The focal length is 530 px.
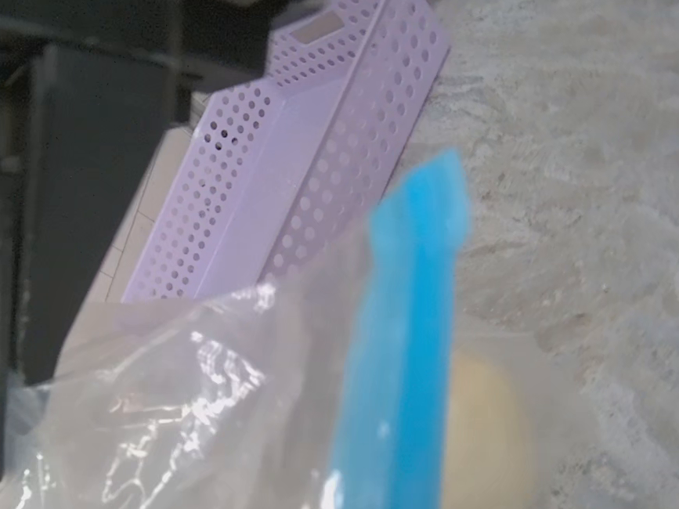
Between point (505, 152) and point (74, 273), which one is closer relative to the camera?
point (74, 273)

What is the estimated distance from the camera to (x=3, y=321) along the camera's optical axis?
0.078 metres

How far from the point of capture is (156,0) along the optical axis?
0.072 metres

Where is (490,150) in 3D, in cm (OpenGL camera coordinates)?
(9.3, 5.9, -40.0)

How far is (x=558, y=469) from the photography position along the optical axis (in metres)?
0.268

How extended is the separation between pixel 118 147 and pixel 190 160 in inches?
21.55

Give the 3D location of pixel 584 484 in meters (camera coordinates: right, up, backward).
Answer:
(0.108, -0.100, -0.260)

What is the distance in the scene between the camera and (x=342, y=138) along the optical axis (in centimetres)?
42.0

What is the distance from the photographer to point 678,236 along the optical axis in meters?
0.294

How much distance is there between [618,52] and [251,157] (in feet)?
1.209

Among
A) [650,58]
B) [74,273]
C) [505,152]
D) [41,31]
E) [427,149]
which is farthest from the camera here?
[427,149]

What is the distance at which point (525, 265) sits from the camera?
338 mm

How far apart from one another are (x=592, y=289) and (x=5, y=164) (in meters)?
0.293

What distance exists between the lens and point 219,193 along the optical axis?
0.618m

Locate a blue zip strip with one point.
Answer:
[391,437]

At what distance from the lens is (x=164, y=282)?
1.929ft

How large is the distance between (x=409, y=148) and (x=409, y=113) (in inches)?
1.02

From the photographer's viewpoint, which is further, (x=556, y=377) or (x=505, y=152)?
(x=505, y=152)
